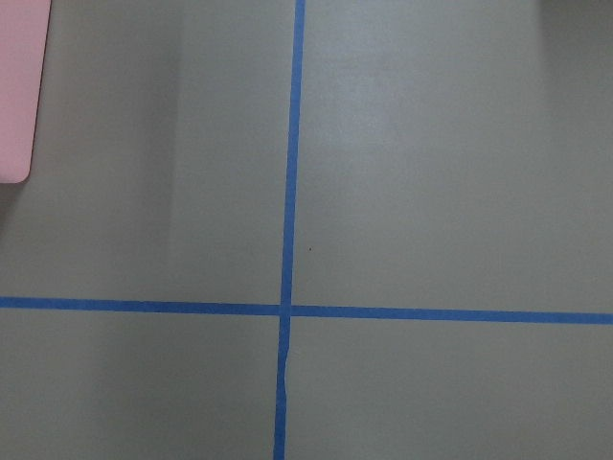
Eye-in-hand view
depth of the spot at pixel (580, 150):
44 cm.
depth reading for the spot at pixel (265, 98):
44 cm.
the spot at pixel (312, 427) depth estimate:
39 cm.
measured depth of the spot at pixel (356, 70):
45 cm.
